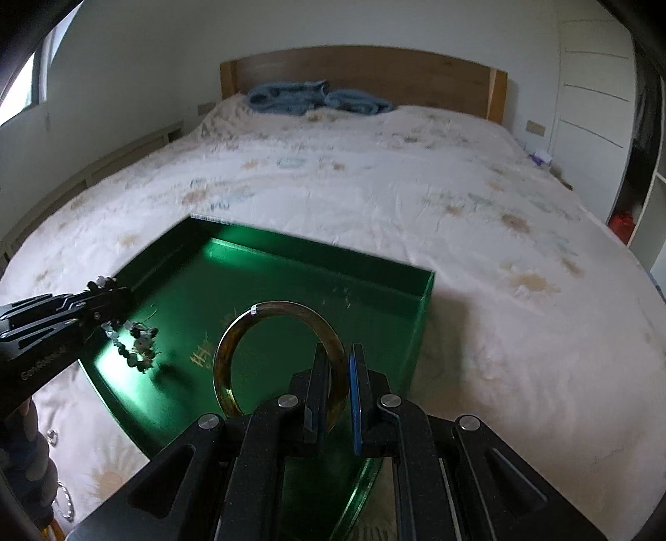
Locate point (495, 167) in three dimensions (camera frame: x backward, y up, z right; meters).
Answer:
(-0.591, 0.337, 0.454)

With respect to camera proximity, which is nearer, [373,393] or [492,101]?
[373,393]

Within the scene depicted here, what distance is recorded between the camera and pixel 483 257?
0.27m

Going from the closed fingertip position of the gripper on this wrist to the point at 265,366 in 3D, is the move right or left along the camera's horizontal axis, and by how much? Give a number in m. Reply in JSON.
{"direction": "left", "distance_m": 0.054}

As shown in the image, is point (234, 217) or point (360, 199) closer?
point (234, 217)

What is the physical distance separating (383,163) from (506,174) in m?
0.38

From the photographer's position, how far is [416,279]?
0.21 m

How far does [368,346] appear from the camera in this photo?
0.622 ft

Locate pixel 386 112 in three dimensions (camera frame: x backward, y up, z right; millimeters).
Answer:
(-1034, 837, 230)

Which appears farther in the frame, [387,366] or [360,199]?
[360,199]

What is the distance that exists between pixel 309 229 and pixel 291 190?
0.438ft

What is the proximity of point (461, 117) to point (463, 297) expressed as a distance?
1.27 metres

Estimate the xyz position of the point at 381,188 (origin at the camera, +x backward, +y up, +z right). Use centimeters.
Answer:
(-40.2, 15.9, 7.2)

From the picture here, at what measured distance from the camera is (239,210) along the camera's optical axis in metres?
0.35

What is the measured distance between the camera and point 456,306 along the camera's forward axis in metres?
0.21

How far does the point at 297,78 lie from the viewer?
46.17 inches

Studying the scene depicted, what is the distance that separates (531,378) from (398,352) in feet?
0.38

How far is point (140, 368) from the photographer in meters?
0.15

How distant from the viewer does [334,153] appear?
0.58 m

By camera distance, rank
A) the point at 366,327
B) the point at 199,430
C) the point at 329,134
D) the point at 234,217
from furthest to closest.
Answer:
the point at 329,134
the point at 234,217
the point at 366,327
the point at 199,430

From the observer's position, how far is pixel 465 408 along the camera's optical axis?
0.14 meters

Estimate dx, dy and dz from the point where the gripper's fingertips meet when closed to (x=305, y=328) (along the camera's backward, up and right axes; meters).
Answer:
(-0.070, 0.001, -0.027)

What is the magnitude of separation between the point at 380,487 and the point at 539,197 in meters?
0.67

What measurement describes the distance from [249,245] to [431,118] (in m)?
1.13

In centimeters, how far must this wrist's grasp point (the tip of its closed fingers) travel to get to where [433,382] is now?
8.1

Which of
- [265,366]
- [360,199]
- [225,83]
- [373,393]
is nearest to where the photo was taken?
[373,393]

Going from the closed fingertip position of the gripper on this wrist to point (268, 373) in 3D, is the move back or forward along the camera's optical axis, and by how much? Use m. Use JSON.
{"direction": "forward", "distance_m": 0.042}
